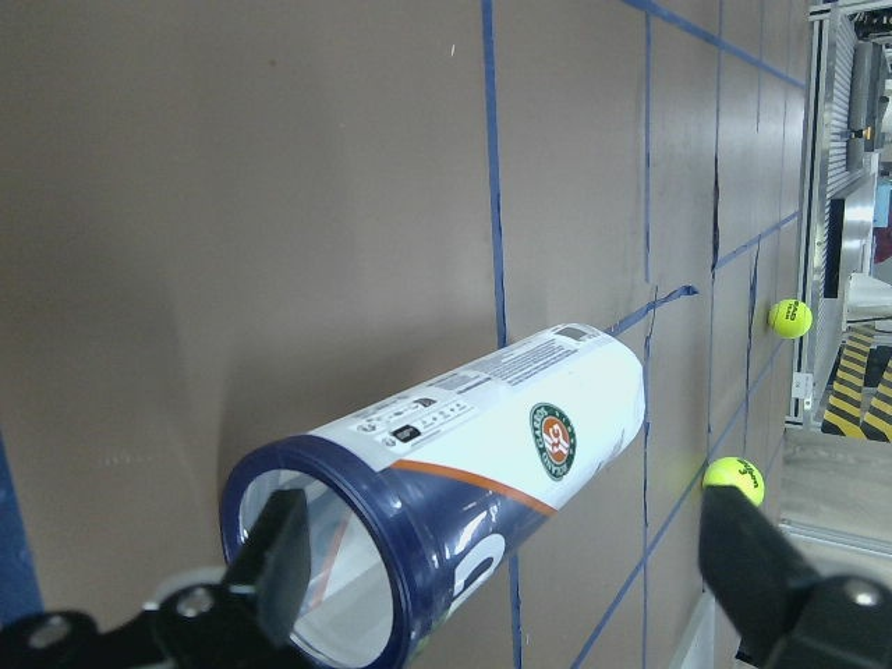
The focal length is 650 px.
[request] sideways offset the tennis ball bucket at pixel [428, 484] vs gripper
[reply] left by 0.021 m
[request] Approach-axis distance from fingertips to the tennis ball bucket at pixel [428, 484], please.
[reply] 0.030 m
